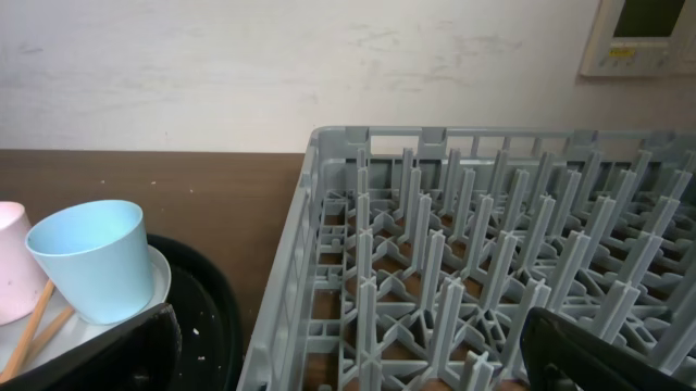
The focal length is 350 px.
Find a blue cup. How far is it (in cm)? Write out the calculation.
Pixel: (107, 226)
Edges: (81, 204), (98, 324)
Size in pixels = √((98 − 81)² + (324 − 204)²) = 121 px
True size ≈ 10.0 cm
Depth = focal length × true size / size in pixels = 350 × 10.0 / 121 = 28.9 cm
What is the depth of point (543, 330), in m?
0.09
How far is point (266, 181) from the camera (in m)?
0.54
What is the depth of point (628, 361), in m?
0.06
